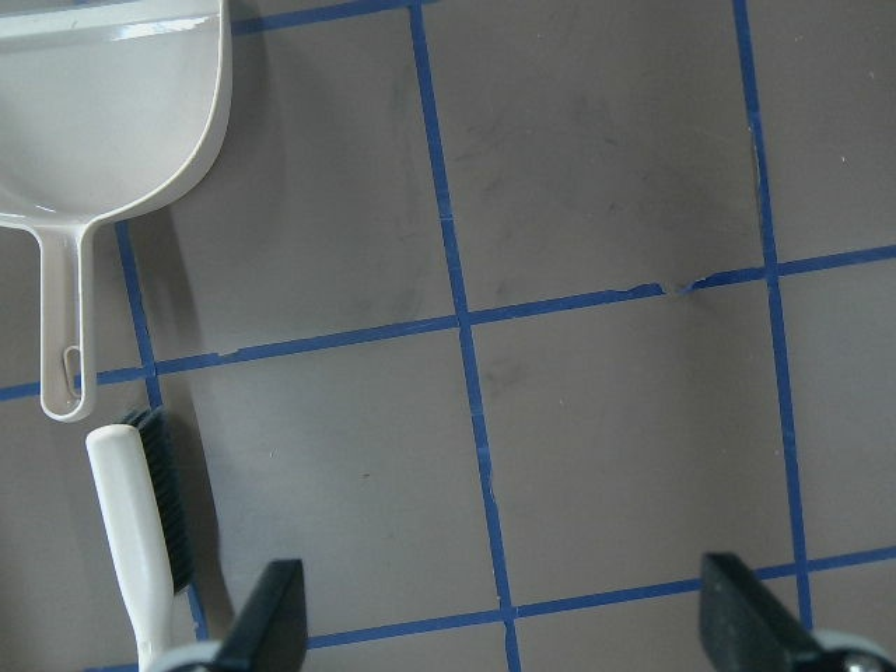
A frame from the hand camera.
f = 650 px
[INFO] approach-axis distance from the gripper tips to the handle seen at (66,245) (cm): 29.0
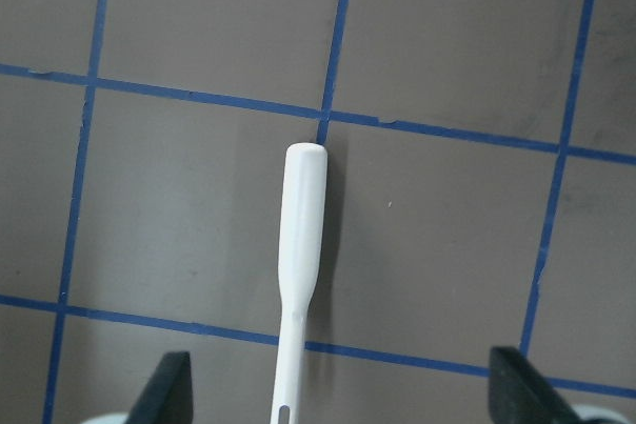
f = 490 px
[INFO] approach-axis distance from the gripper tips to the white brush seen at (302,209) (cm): 28.9
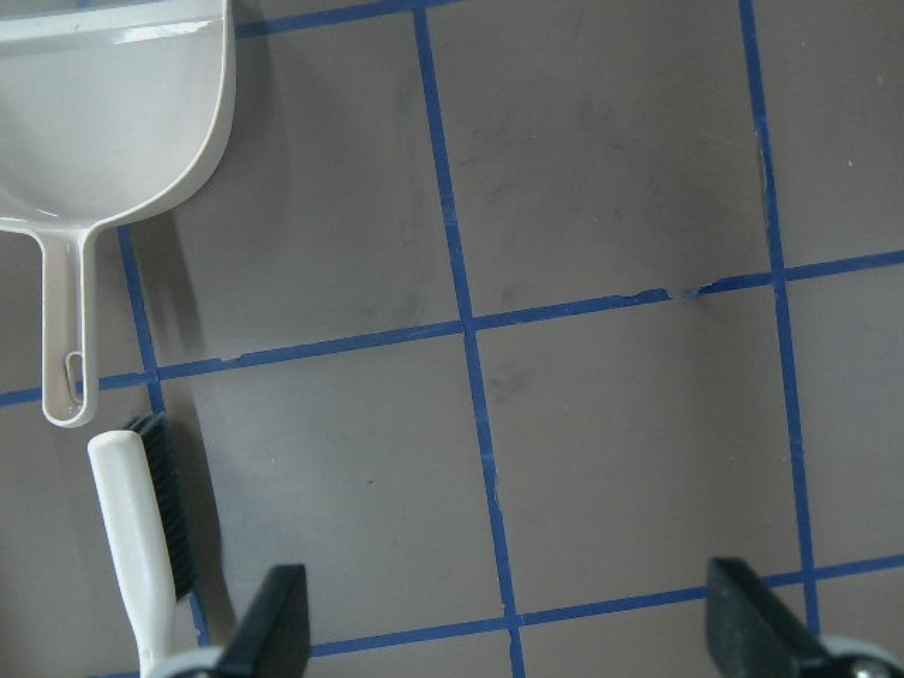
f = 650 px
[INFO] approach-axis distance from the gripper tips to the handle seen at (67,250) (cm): 29.3
